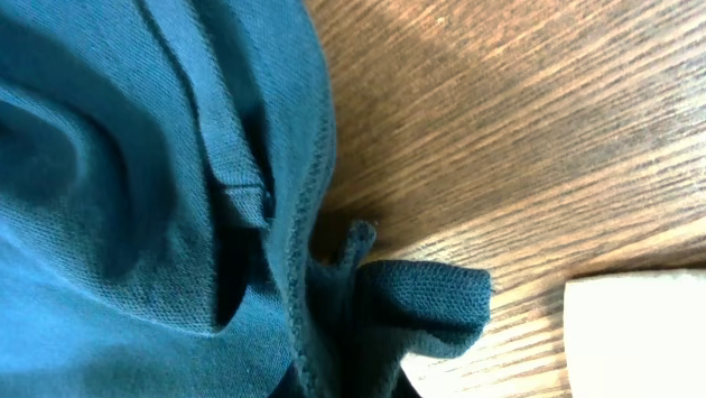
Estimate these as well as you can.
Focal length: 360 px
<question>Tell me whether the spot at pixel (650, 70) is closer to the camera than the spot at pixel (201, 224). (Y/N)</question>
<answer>Y.</answer>
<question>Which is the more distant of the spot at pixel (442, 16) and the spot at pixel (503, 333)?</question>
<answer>The spot at pixel (503, 333).</answer>
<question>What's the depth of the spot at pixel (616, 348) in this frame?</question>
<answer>10 cm.</answer>
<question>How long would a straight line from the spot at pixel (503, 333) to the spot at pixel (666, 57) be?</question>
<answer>8 cm.</answer>
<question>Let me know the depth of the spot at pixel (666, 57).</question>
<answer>7 cm.</answer>
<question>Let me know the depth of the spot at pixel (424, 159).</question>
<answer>9 cm.</answer>
